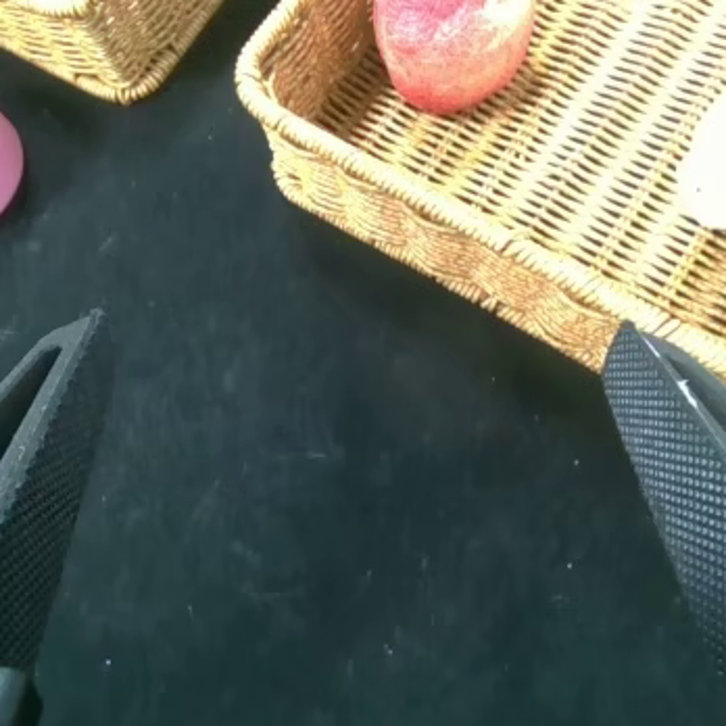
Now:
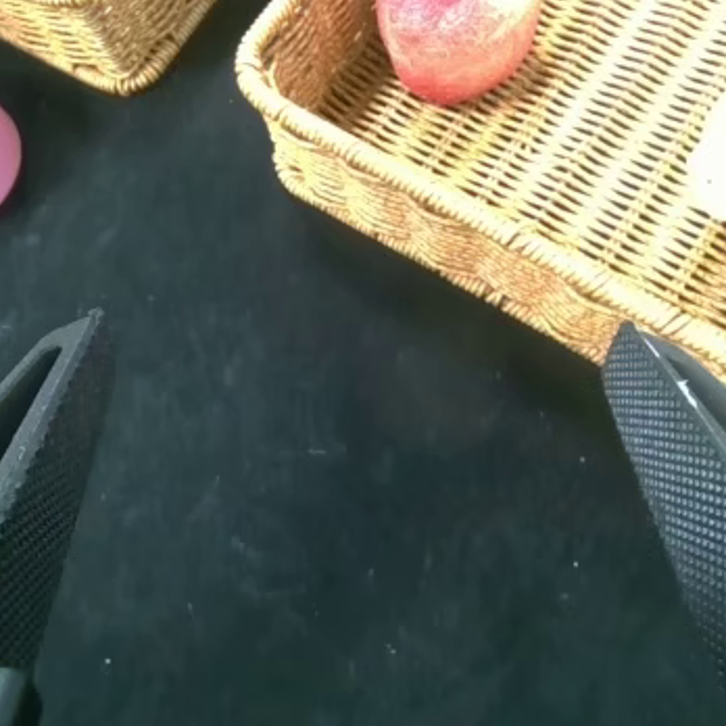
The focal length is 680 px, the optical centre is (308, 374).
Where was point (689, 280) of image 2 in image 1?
[680, 286]
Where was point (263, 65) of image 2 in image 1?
[262, 76]
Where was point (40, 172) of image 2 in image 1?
[43, 180]
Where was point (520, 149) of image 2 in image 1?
[514, 157]
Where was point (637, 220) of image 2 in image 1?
[629, 227]
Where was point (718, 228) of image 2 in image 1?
[708, 235]
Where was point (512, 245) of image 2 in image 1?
[506, 251]
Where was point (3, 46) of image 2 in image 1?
[6, 56]
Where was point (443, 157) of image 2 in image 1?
[439, 165]
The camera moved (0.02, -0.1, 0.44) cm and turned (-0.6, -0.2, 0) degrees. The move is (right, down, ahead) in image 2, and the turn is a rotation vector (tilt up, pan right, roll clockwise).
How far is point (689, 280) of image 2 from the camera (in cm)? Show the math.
In image 1: (680, 286)
Lens distortion: small
Without the rotation = (680, 286) rotated by (0.6, 0.2, 0) degrees = (684, 279)
Shift in x = 684 - 689 = -5 px, too small to triangulate
Estimated depth: about 27.1 cm
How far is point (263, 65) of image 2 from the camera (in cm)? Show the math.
In image 1: (262, 76)
Lens distortion: small
Without the rotation = (262, 76) rotated by (0.6, 0.2, 0) degrees = (264, 68)
Shift in y = 68 - 65 = 3 px, too small to triangulate
Estimated depth: about 26.6 cm
